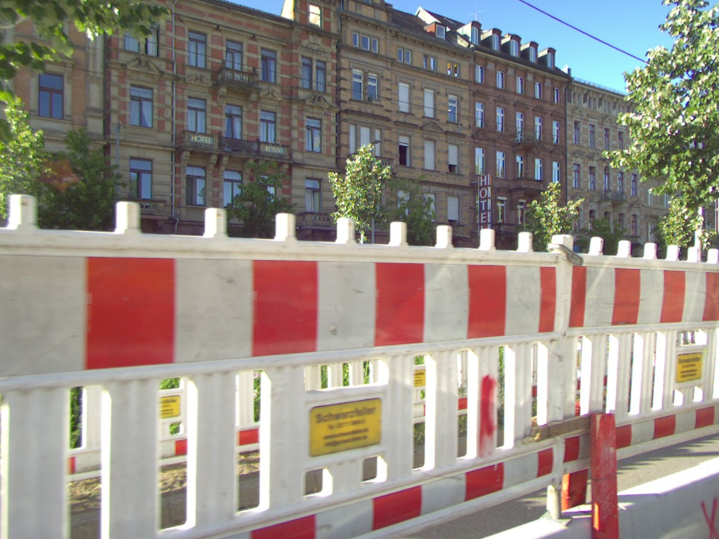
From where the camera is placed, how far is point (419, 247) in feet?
124

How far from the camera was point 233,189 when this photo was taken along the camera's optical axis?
3107cm

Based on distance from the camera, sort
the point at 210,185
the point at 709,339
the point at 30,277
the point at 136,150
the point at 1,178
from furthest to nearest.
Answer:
the point at 210,185, the point at 136,150, the point at 30,277, the point at 1,178, the point at 709,339

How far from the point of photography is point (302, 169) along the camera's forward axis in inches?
1281

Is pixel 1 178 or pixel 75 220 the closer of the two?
pixel 1 178

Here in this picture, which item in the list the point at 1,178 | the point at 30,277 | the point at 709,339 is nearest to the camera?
the point at 709,339

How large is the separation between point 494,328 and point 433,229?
29.3 metres

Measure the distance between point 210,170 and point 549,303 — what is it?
96.9 ft

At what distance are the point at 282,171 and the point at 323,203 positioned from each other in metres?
7.38

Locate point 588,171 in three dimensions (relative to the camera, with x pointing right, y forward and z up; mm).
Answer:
(21467, 49704, 8921)

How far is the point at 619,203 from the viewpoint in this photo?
5019cm

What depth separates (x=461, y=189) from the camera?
40154 mm

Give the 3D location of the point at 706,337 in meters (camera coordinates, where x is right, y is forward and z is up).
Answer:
(1.86, 2.86, -0.35)

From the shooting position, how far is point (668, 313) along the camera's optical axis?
266cm

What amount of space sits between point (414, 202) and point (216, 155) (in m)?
11.9

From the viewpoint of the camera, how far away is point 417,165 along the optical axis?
37.9 meters

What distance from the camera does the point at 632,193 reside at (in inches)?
2085

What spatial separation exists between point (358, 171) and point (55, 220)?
13.3 metres

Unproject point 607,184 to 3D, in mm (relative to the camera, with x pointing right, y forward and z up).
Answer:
(23784, 50821, 7827)

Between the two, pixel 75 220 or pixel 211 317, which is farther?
pixel 75 220

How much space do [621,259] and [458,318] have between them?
184ft

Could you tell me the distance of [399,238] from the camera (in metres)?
30.4

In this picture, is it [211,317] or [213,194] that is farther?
[213,194]
